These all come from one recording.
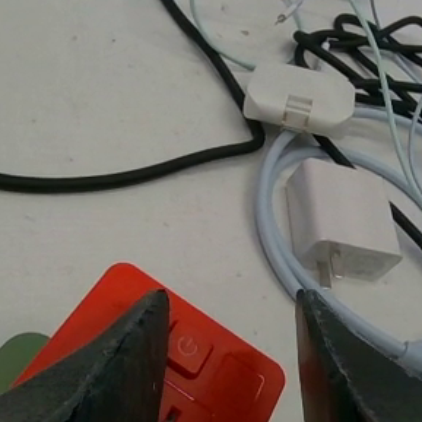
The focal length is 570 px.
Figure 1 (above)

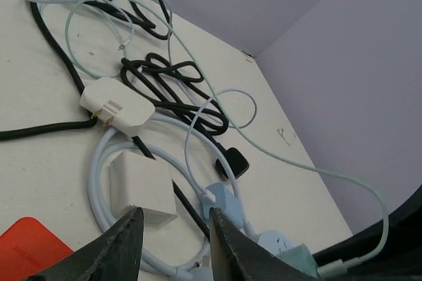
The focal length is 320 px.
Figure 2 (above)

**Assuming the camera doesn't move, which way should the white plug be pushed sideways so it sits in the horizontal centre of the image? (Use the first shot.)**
left

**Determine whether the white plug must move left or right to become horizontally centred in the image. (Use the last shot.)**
right

